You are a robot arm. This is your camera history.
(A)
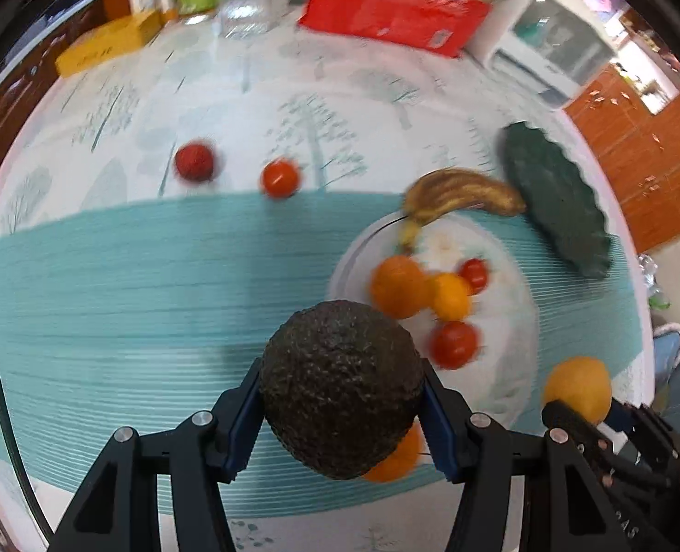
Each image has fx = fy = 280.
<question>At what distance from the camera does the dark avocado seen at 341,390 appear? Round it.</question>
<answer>It's 8 centimetres away.</answer>
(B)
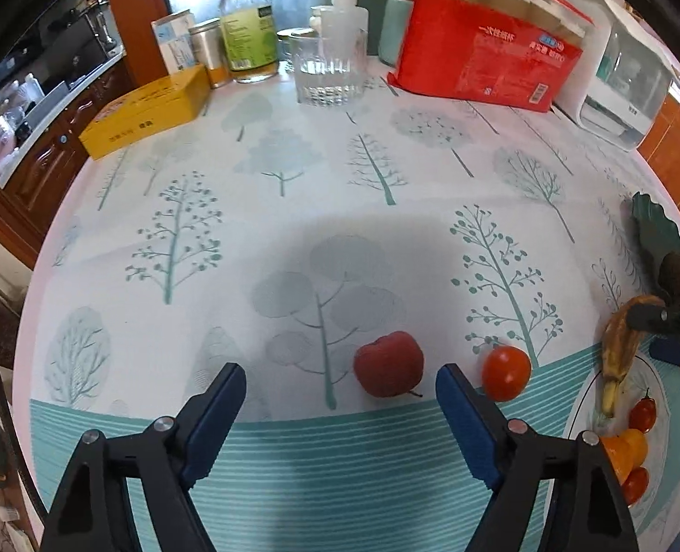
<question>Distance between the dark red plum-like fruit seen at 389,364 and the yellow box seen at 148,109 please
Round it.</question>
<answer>Close to 37 centimetres.</answer>
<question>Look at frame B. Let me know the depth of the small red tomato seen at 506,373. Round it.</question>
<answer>It's about 12 centimetres away.</answer>
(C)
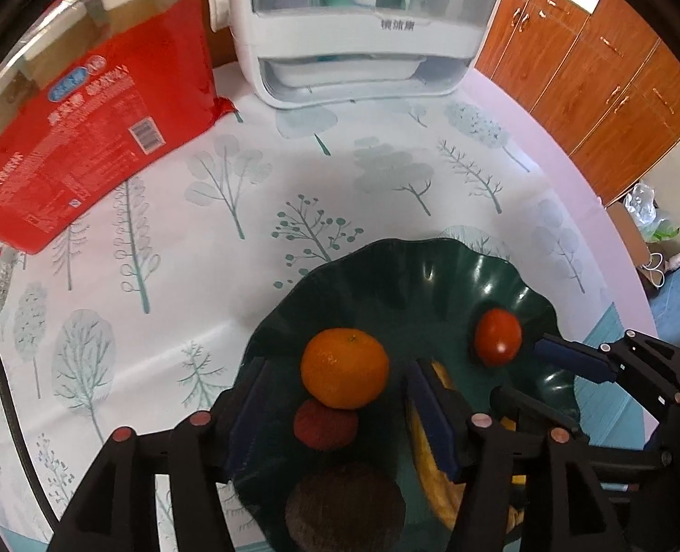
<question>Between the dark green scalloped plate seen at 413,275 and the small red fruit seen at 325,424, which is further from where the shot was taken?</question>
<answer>The dark green scalloped plate is farther.</answer>
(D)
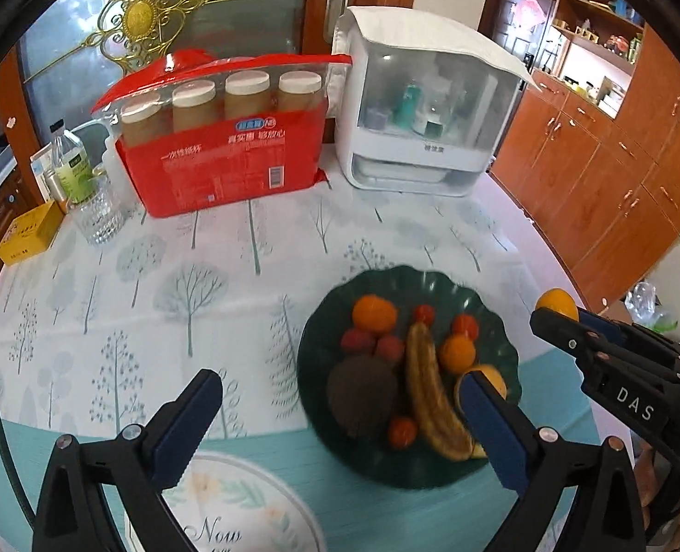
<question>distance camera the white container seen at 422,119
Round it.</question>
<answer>Around 36 centimetres.</answer>
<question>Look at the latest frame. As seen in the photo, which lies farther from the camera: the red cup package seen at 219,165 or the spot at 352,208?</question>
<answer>The spot at 352,208, I'd say.</answer>
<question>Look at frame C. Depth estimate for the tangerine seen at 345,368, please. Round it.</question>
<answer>I'd say 13 centimetres.</answer>
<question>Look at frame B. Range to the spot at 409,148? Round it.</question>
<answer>Looks like 23 centimetres.</answer>
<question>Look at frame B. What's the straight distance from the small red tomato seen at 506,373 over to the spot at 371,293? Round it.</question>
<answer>9 centimetres</answer>
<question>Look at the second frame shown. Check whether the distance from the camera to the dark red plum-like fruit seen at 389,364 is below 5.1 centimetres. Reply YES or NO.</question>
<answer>NO</answer>
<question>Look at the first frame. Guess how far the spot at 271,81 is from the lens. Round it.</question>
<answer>About 25 centimetres from the camera.</answer>
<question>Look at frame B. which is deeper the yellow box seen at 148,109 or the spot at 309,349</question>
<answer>I think the yellow box seen at 148,109.</answer>
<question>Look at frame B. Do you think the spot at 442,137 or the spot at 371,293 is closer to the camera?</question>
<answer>The closer one is the spot at 371,293.</answer>
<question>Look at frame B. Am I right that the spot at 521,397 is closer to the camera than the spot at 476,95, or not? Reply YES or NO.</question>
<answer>YES</answer>
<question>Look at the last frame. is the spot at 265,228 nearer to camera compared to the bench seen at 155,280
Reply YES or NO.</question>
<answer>NO</answer>
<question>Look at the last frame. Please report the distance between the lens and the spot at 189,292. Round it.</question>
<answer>Roughly 31 centimetres.</answer>
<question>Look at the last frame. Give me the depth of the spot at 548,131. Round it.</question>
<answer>Maybe 130 centimetres.</answer>
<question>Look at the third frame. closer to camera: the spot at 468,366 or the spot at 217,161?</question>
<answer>The spot at 468,366 is nearer the lens.</answer>
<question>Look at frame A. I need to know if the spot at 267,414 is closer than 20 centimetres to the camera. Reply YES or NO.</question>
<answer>YES</answer>
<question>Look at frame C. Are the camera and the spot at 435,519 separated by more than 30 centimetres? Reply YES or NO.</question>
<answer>NO</answer>
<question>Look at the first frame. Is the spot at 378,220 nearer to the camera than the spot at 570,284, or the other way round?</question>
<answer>The spot at 378,220, I think.</answer>
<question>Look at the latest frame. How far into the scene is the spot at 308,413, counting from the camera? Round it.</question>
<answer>About 22 centimetres from the camera.</answer>
